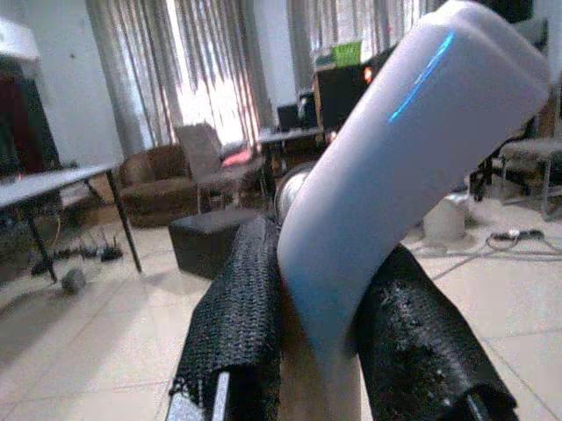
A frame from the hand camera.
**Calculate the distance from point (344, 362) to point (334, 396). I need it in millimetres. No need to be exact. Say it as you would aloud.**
Eight millimetres.

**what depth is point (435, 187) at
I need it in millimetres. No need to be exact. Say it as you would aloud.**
Sixty-six millimetres.

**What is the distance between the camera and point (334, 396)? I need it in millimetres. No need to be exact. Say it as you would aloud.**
Seventy-eight millimetres.

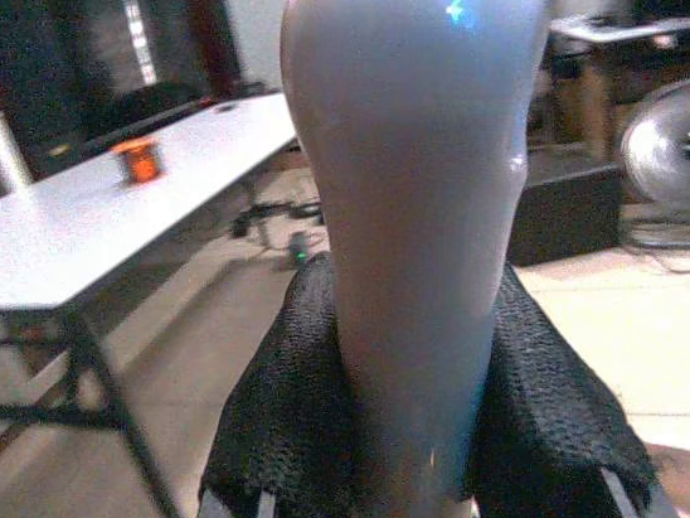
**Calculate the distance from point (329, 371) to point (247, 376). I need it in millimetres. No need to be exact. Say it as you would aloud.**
Twelve millimetres.

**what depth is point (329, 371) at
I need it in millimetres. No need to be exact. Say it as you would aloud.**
Sixty-five millimetres.

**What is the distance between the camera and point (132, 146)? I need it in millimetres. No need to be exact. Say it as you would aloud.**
One thousand twenty-one millimetres.

